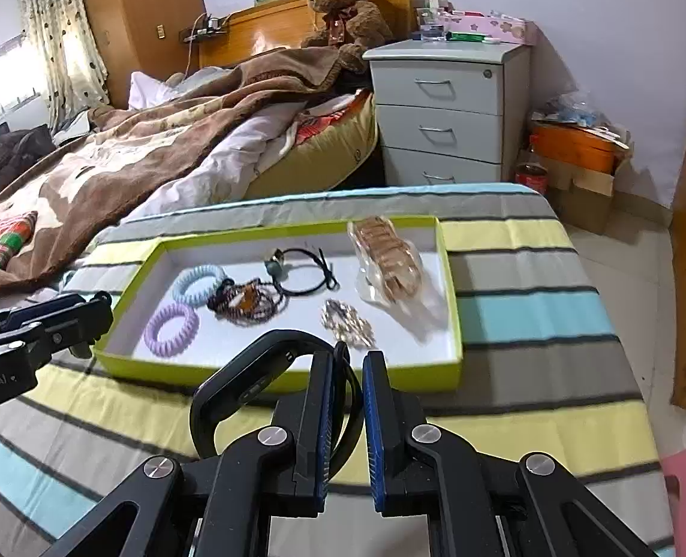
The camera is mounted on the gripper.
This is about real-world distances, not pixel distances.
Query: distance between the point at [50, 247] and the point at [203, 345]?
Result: Approx. 60.8 centimetres
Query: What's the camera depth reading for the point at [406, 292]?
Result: Approx. 24.9 centimetres
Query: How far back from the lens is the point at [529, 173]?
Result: Approx. 95.9 centimetres
